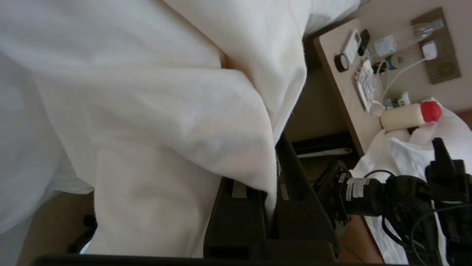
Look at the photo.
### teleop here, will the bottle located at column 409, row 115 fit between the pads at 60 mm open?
no

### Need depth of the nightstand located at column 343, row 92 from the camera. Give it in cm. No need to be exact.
70 cm, roughly.

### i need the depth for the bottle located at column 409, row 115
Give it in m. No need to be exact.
Close to 0.81 m.

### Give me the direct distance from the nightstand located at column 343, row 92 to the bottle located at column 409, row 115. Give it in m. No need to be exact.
Just about 0.30 m.

